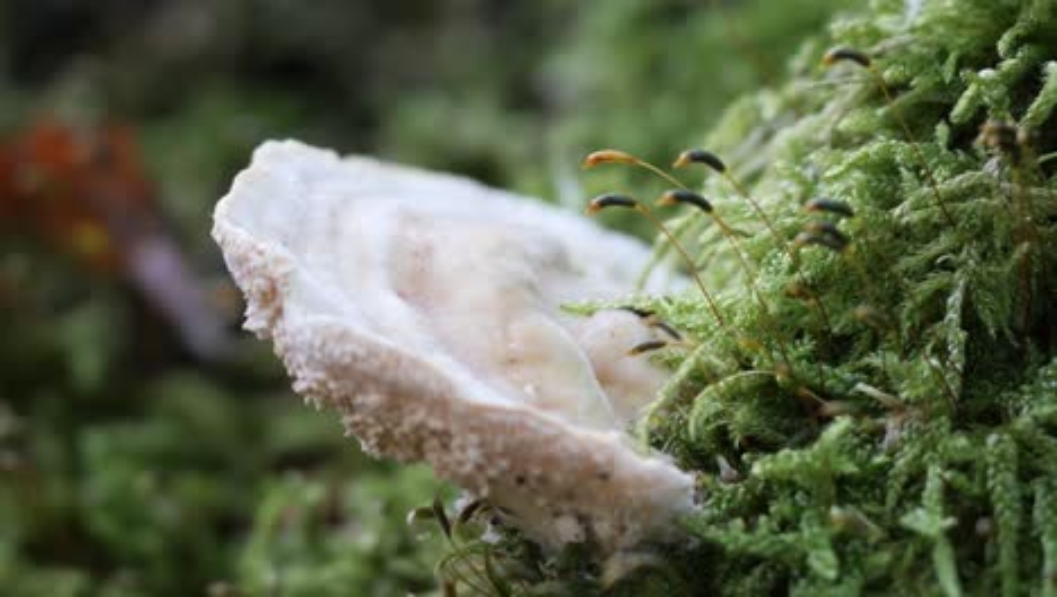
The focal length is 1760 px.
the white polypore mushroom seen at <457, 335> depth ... 4.4 inches
